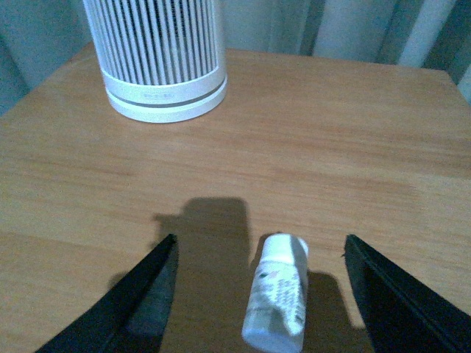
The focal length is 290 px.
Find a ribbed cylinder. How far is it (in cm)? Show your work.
Pixel: (158, 59)
Opposite edges: (98, 61), (225, 61)
Span in pixels = 225 - 98 = 127 px
True span ~ 11.3 cm
Distance = focal length * true span / span in pixels = 290 * 11.3 / 127 = 25.8 cm
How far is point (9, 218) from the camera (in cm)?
19.4
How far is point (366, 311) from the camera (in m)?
0.088
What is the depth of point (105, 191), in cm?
21.1
